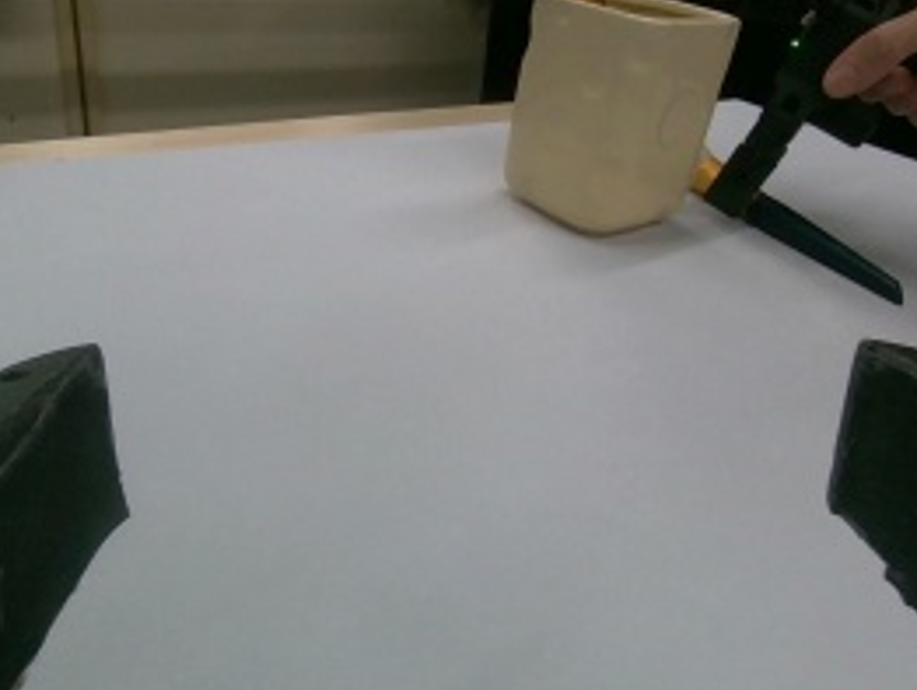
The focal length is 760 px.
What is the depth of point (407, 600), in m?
0.193
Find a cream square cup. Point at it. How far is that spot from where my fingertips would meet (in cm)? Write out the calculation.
Where the fingertips would meet: pixel (461, 373), depth ≈ 11.4 cm
Cream square cup: pixel (624, 68), depth ≈ 34.7 cm
Ahead = object depth - fingertip depth = 34.7 - 11.4 = 23.3 cm
Right of the fingertips ≈ 9.5 cm
Down from the fingertips ≈ -12.4 cm
Straight-line distance = √(ahead² + right² + down²) = √(23.3² + 9.5² + (-12.4)²) = 28.1 cm
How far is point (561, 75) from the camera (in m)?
0.369
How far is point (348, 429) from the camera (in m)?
0.247
